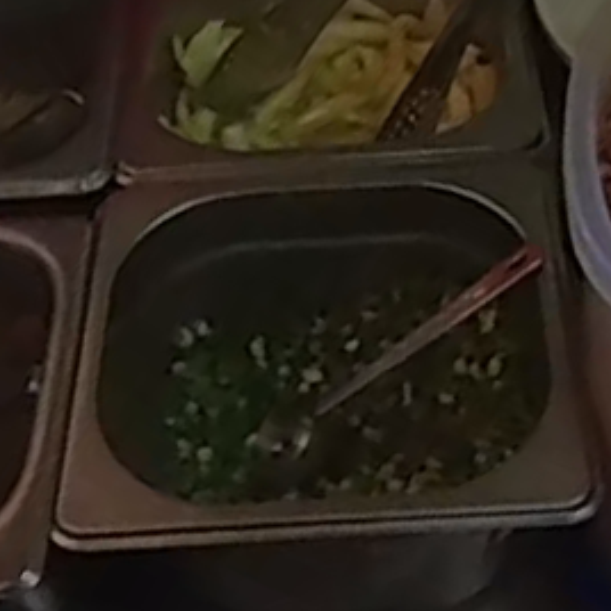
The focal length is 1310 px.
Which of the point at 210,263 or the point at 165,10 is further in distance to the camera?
the point at 165,10

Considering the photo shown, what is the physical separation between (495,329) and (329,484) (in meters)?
0.087

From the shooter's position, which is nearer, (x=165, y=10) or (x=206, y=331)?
(x=206, y=331)

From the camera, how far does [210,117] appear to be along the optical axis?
1.947 ft

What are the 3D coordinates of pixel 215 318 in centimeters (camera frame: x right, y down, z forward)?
(-3.6, 0.5, 53.7)

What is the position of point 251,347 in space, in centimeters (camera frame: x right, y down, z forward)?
(-2.2, 1.7, 54.1)

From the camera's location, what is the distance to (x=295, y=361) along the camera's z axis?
54.0cm

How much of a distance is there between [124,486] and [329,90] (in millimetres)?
263

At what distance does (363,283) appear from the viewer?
1.734 feet

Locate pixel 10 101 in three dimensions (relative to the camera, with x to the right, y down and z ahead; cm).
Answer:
(-14.3, -9.9, 64.3)

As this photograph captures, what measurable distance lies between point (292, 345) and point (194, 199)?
74 mm

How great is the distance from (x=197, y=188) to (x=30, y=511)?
0.154 meters

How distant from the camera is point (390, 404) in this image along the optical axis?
51.6 centimetres

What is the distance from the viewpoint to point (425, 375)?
1.662 ft

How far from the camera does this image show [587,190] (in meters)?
0.358

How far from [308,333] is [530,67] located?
0.143 m

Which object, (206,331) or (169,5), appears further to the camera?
(169,5)

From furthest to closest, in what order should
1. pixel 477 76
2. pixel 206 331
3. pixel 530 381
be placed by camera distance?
pixel 477 76 → pixel 206 331 → pixel 530 381

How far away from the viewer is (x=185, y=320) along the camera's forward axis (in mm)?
535

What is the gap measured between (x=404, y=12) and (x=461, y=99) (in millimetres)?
59

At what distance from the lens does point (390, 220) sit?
1.670ft

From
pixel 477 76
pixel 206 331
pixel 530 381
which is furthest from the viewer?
pixel 477 76

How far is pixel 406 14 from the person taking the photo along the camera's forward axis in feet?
2.051
